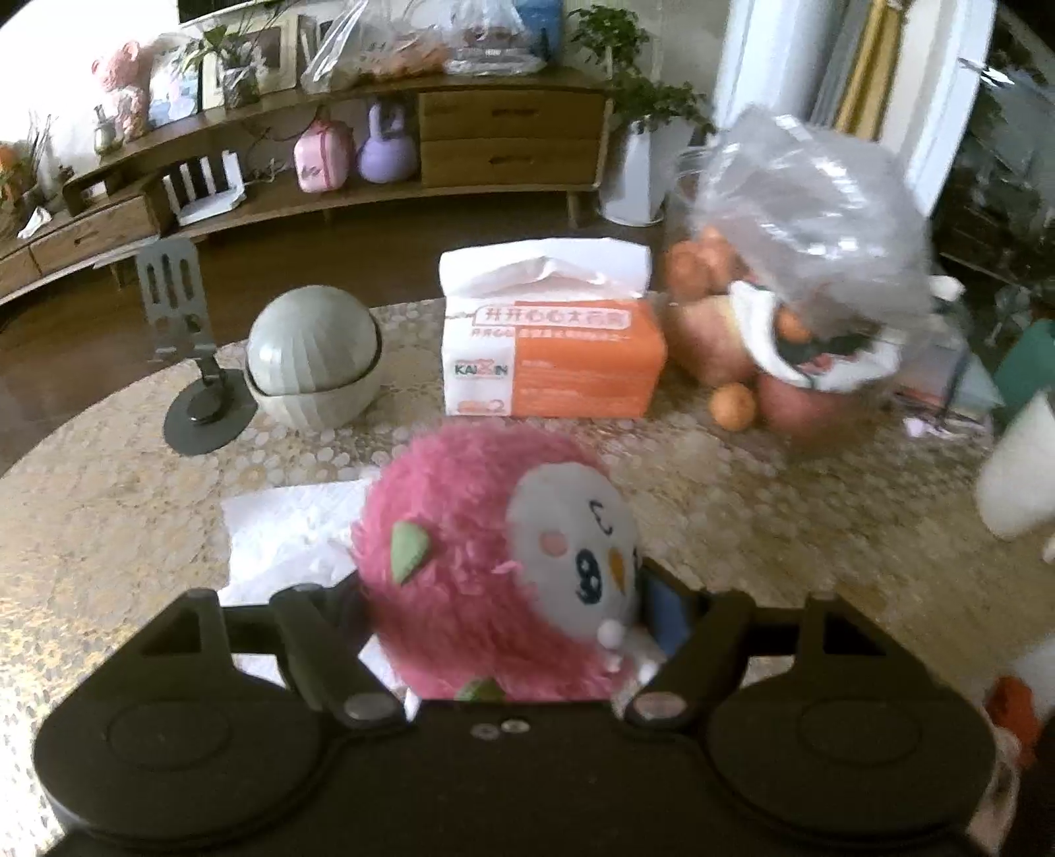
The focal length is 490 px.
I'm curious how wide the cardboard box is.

12.3 cm

